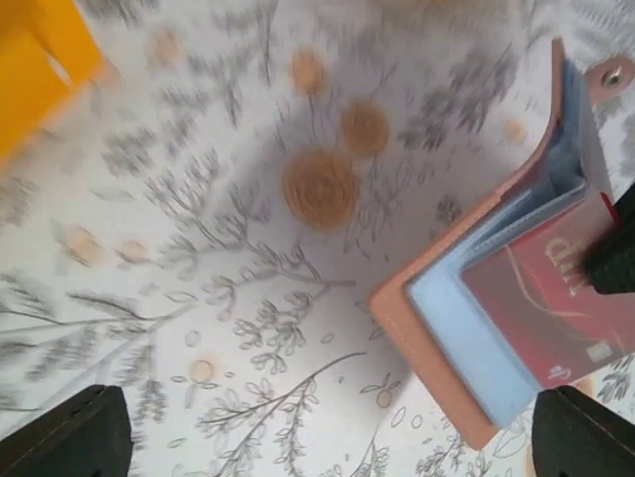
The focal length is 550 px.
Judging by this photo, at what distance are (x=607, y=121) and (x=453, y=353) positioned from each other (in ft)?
0.805

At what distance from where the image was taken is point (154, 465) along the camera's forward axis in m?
0.209

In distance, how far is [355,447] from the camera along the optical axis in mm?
250

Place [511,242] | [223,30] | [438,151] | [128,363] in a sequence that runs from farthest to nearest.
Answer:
[438,151]
[223,30]
[128,363]
[511,242]

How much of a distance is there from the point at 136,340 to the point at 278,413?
6.8 cm

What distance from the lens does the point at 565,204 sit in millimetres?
179

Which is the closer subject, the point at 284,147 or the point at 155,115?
the point at 155,115

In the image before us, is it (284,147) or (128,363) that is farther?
(284,147)

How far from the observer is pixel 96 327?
0.204 m

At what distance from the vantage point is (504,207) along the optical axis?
0.186 metres

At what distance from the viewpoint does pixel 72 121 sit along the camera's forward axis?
8.14 inches

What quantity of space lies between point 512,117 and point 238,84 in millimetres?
170

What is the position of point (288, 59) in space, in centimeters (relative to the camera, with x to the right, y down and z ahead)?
(-1.4, -8.4, 25.3)

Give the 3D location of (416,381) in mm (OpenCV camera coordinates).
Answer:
(49, 70, 269)

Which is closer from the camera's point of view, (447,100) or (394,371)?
(394,371)

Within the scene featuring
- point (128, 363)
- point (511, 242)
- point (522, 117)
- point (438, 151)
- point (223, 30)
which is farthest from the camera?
point (522, 117)

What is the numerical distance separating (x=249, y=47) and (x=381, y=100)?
73 millimetres

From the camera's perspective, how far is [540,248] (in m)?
0.187

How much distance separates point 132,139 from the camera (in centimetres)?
21.7

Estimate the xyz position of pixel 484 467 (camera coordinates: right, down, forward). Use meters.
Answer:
(0.087, 0.118, 0.284)

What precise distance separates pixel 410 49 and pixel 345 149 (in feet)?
0.239

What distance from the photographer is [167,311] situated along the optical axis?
21.7cm

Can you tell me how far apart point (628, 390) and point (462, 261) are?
0.230 metres
